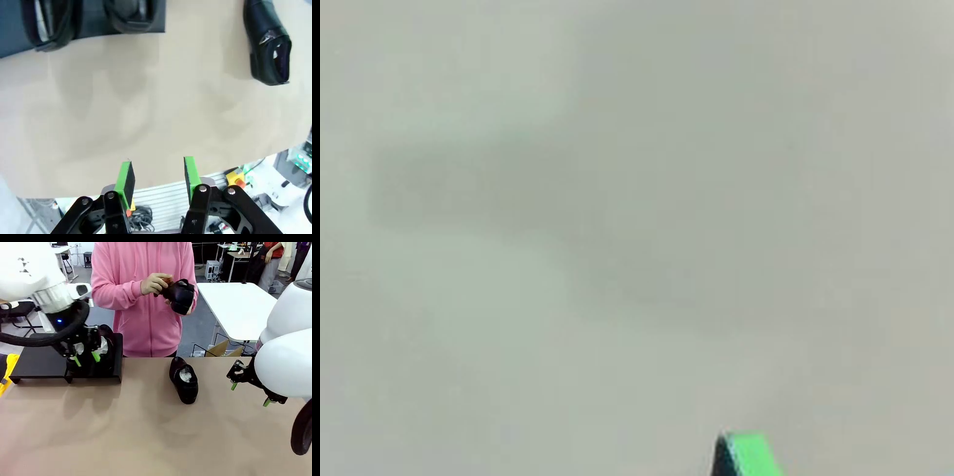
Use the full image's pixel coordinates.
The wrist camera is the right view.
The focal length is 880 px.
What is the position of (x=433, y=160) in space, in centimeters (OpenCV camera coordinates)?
(-6.9, -2.6, 29.3)

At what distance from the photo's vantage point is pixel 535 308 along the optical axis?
1.016ft

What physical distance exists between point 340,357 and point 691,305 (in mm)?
128

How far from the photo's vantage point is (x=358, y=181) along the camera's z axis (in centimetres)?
29.2

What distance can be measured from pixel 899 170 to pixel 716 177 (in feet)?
0.23

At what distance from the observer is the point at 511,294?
0.31 m

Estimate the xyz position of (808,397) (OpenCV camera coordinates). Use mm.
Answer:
(66, 60, 330)

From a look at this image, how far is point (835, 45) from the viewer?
30.0 centimetres

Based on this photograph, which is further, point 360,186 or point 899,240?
point 899,240

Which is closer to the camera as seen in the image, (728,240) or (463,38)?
(463,38)

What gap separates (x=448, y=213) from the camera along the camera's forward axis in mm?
298

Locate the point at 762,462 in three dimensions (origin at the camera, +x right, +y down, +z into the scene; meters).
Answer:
(0.019, 0.033, 0.128)

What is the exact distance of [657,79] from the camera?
0.30m

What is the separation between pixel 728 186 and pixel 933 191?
0.259 feet

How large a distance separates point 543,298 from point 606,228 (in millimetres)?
33

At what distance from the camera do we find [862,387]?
33.2cm

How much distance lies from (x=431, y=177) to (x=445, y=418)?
0.09 metres

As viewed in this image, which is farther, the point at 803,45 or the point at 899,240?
the point at 899,240

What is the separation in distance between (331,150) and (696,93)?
12.7cm

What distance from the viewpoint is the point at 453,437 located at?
0.32m

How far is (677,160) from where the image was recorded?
303 millimetres
